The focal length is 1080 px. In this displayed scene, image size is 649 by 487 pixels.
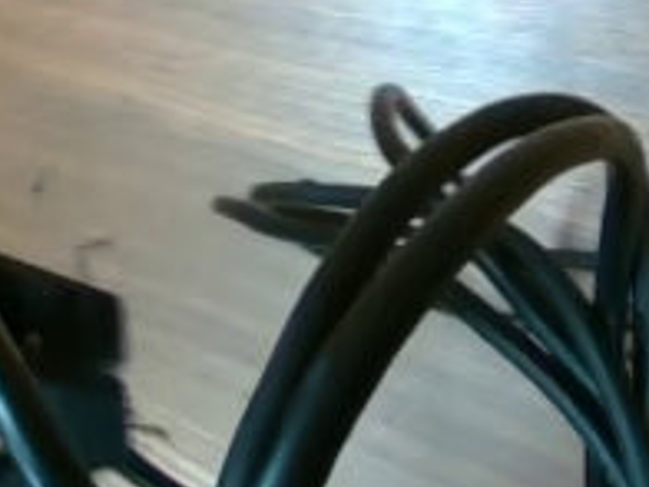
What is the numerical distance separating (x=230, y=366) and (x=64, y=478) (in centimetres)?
33.9

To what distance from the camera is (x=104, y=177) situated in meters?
0.498

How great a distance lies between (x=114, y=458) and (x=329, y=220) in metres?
0.257

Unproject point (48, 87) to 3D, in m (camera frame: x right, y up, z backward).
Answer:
(-0.138, 0.077, -0.527)

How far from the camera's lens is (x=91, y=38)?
1.671 feet

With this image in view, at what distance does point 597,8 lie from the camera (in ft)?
1.195

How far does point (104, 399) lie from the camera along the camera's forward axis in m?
0.168

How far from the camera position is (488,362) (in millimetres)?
377

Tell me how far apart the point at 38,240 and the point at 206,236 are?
11.3 centimetres

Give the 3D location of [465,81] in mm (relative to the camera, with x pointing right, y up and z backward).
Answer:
(48, 57, -391)

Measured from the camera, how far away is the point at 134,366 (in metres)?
0.478

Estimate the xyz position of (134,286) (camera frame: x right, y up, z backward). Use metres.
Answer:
(-0.087, -0.020, -0.481)

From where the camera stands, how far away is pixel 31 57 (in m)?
0.536

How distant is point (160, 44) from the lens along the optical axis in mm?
482

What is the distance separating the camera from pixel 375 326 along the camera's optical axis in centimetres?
9.7
